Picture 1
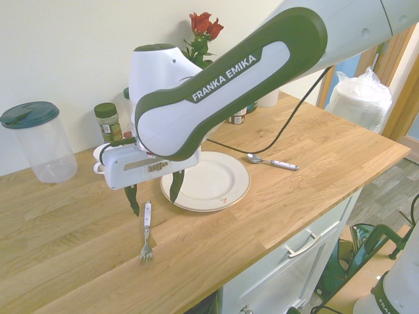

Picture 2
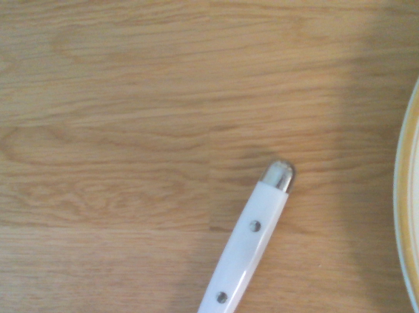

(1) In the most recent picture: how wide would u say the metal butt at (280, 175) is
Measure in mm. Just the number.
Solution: 12
